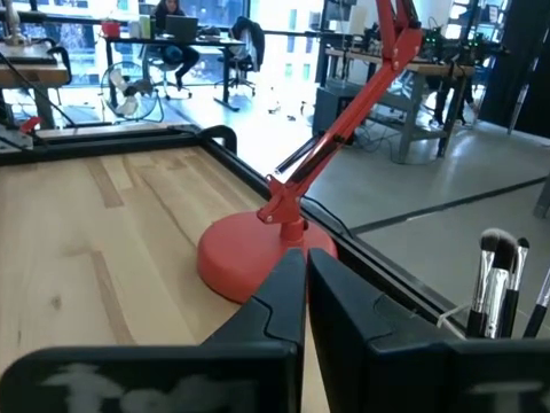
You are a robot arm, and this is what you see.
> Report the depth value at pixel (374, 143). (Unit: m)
3.62 meters
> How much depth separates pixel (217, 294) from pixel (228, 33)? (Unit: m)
4.48 meters
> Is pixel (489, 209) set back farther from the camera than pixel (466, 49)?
no
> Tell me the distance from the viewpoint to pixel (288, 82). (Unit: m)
5.02 meters
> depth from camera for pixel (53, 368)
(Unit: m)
0.03 meters
